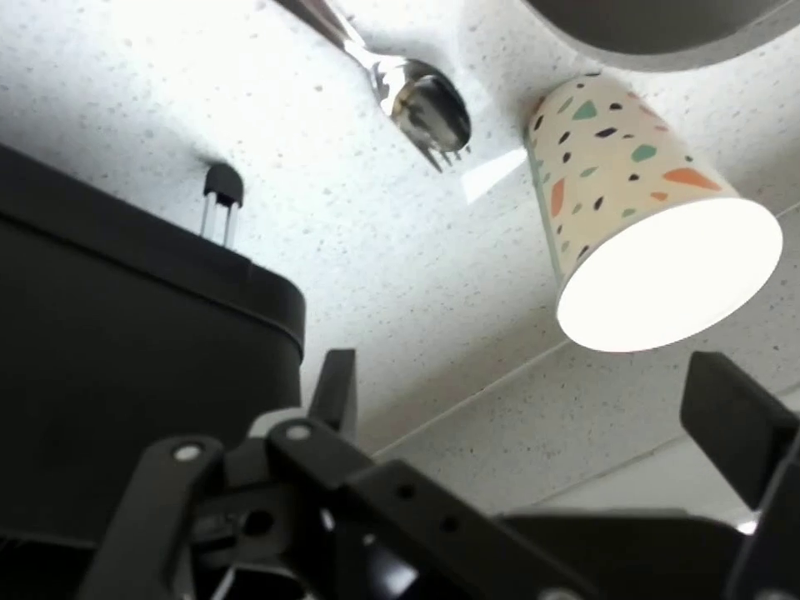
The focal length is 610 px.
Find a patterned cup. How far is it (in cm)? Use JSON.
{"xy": [663, 244], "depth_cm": 23.4}
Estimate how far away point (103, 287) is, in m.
0.21
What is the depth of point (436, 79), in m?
0.26
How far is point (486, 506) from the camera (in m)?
0.46
